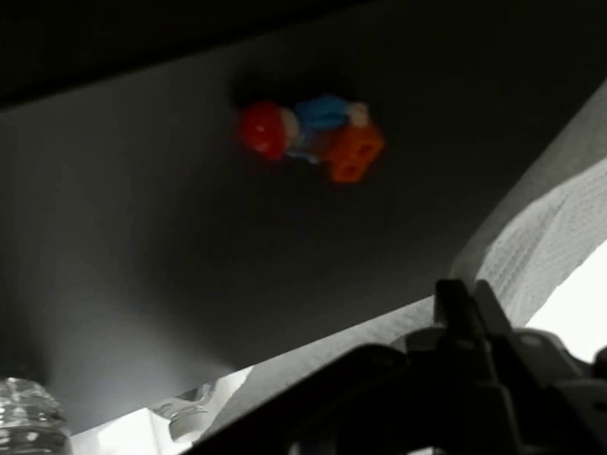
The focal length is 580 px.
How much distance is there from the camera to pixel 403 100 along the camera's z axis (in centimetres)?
16.2

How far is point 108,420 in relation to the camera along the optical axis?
0.909 feet

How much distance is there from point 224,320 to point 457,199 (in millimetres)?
104

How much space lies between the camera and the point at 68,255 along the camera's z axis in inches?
6.89

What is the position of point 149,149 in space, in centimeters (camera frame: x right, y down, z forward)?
(-3.8, -1.9, 14.9)

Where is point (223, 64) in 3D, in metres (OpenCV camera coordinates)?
(-0.018, -0.037, 0.134)

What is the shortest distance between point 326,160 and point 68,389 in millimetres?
149

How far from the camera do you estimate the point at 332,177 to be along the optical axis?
0.167 metres

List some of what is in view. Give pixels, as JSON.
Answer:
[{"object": "paper towel", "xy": [562, 214]}]

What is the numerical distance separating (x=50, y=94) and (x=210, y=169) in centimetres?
4.4

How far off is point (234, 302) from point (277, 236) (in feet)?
0.138

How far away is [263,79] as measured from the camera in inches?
5.55

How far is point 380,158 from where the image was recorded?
7.06 inches

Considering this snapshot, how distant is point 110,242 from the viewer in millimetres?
176

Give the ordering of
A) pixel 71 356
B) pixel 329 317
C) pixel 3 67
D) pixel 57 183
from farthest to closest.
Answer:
pixel 329 317
pixel 71 356
pixel 57 183
pixel 3 67

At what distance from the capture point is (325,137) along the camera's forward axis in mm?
156

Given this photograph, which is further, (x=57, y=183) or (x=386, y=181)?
(x=386, y=181)

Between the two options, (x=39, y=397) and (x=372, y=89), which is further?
(x=39, y=397)
